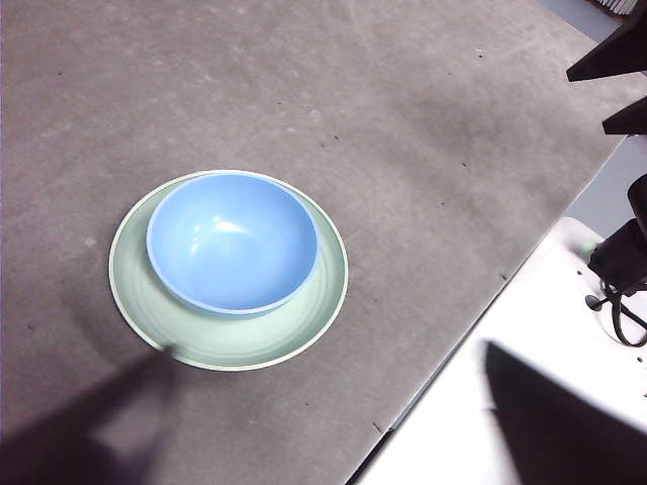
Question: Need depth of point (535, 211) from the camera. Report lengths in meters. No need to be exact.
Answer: 0.57 m, roughly.

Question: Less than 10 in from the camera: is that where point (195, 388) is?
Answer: no

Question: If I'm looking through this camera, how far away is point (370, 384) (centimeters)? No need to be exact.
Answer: It's about 39 cm away.

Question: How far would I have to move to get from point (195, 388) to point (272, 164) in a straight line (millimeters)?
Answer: Roughly 250 mm in a straight line.

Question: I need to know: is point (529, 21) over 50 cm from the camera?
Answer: yes

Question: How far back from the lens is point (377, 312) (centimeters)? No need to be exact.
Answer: Point (377, 312) sits about 43 cm away.

